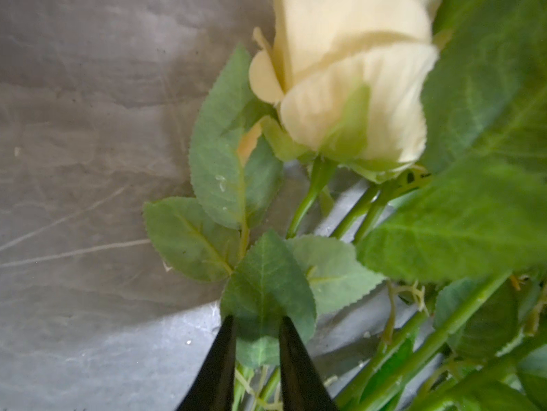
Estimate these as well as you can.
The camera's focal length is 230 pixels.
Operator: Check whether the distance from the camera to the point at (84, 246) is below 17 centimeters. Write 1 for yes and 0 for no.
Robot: 1
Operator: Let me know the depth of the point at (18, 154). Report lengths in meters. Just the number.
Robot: 0.074
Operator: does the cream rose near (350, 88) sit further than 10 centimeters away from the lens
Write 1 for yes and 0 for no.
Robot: 0
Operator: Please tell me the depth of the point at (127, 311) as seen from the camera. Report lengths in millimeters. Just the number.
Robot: 96
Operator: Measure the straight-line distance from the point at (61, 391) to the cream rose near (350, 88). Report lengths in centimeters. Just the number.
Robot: 15.7
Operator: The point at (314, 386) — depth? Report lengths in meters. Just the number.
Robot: 0.063
